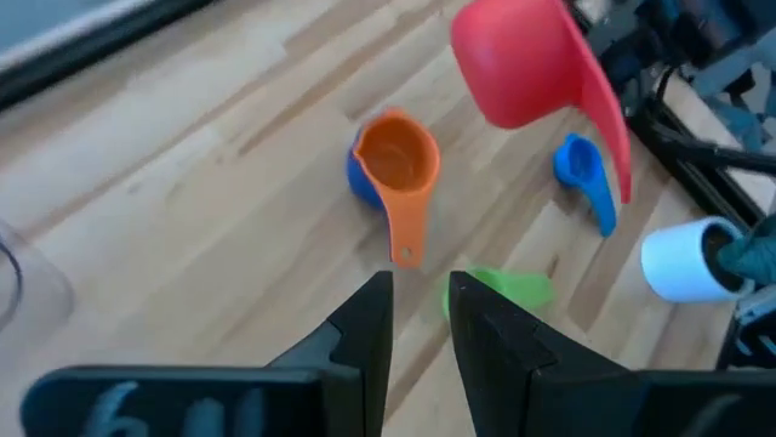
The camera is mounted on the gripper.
In this picture, how far from the camera is the orange cup at pixel 394,159?
=> About 40.5 cm
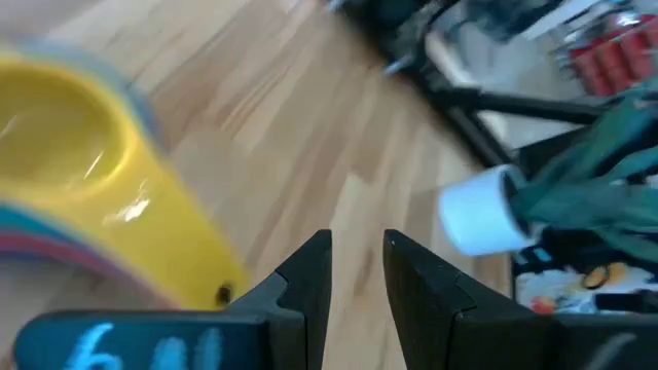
In this picture, how far from the camera is the yellow cup at pixel 71,163?
=> About 12.1 cm
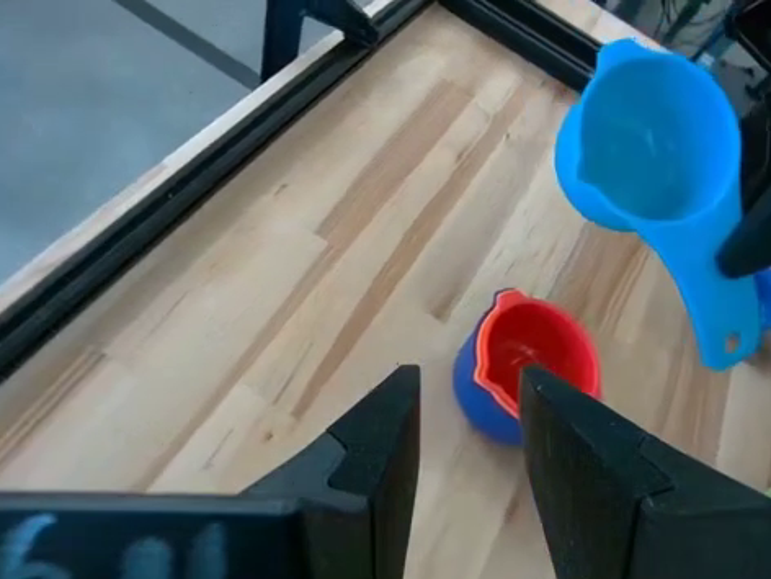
In this picture, how far from the camera is the light blue cup at pixel 652,138?
=> About 22.1 cm
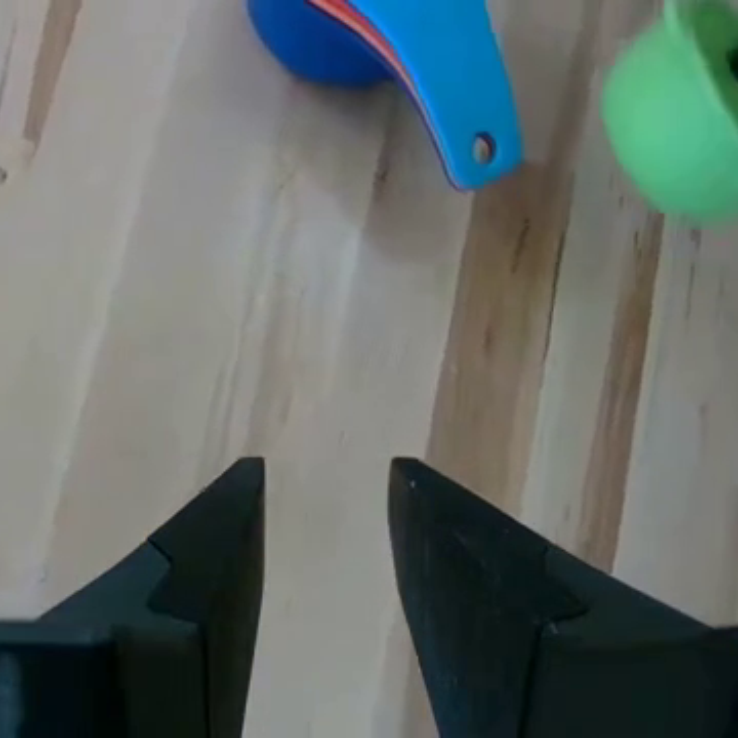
In this picture, how far from the camera is the handle at pixel 460,107?
=> About 22.6 cm
